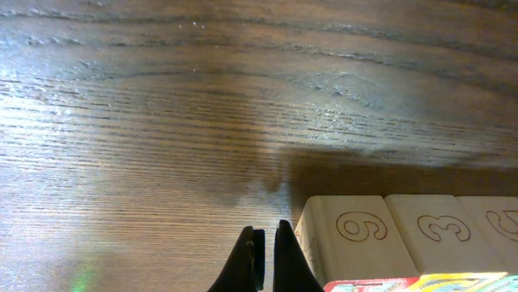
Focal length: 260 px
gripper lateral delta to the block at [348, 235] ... 3.1 cm right
